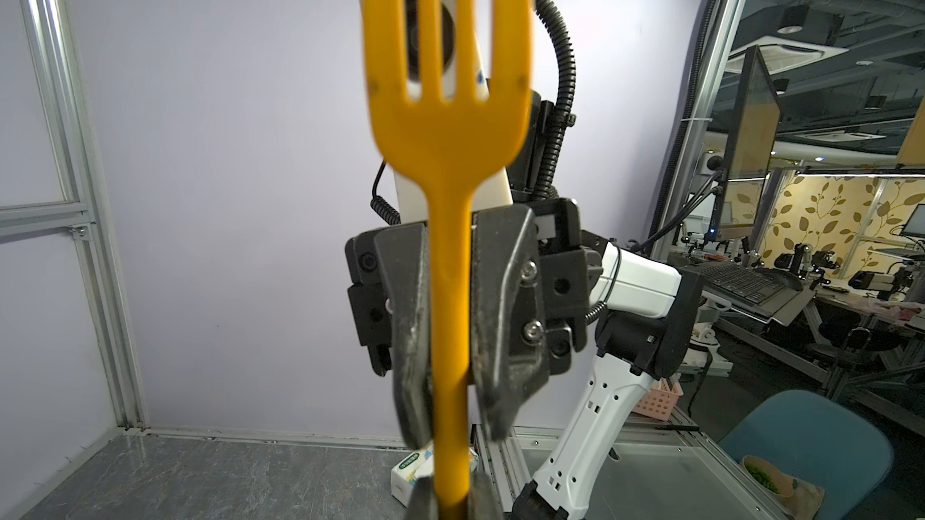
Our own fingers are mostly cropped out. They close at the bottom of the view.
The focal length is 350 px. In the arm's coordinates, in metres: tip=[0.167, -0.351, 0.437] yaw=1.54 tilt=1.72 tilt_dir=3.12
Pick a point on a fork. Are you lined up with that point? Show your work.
Fork: at (446, 143)
Spot straight below the gripper: (442, 499)
Error right in the image ≈ -0.005 m
Error up in the image ≈ 0.001 m
Image right, in the arm's axes = (cos(yaw), sin(yaw)) = (cos(1.54), sin(1.54)) = (0.031, 1.000)
Image up, in the arm's axes = (-sin(yaw), cos(yaw)) = (-1.000, 0.031)
Move = error right × image right + error up × image up = -0.005 × (0.031, 1.000) + 0.001 × (-1.000, 0.031) = (-0.001, -0.005) m
New position = tip + move = (0.167, -0.351) + (-0.001, -0.005) = (0.166, -0.356) m
Length of the move = √((-0.001)² + (-0.005)²) = 0.005 m
Lined up (within 0.02 m)? 0.005 < 0.02, so yes
